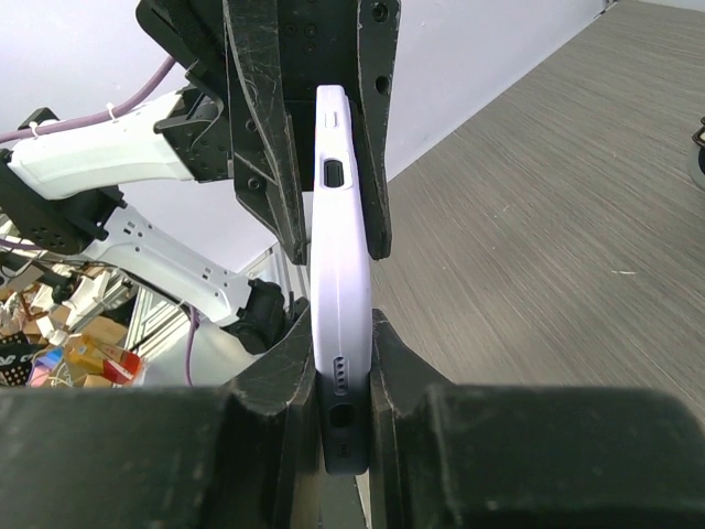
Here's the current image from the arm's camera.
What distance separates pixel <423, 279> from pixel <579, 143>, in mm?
Somewhere around 281 mm.
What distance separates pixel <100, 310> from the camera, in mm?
Approximately 1382 mm.
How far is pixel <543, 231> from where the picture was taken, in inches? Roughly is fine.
That's 21 in.
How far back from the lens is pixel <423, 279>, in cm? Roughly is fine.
62 cm or so.
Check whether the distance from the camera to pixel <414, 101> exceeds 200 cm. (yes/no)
No
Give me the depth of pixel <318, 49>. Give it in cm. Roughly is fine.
The camera is 20 cm from pixel <318, 49>.
